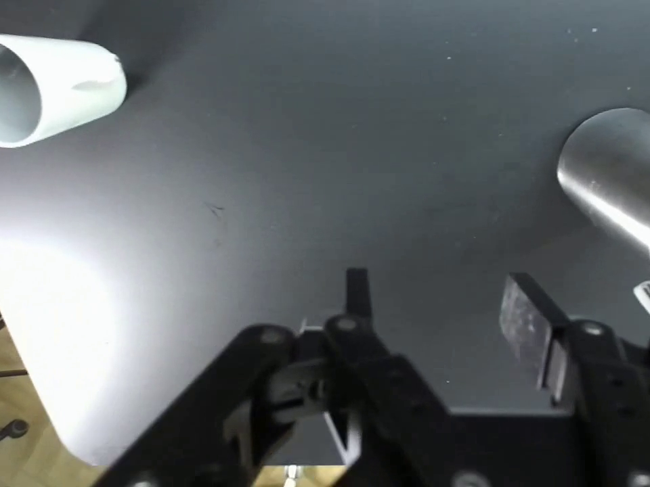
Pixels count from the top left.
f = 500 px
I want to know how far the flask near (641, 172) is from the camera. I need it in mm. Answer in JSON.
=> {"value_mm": 306}
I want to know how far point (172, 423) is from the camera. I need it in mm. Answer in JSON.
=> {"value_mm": 90}
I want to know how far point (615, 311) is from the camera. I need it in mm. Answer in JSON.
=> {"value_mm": 506}
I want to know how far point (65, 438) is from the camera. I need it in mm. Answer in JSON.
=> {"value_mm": 730}
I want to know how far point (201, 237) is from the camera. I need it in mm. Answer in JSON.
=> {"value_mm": 564}
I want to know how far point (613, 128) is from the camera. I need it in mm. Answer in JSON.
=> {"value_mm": 383}
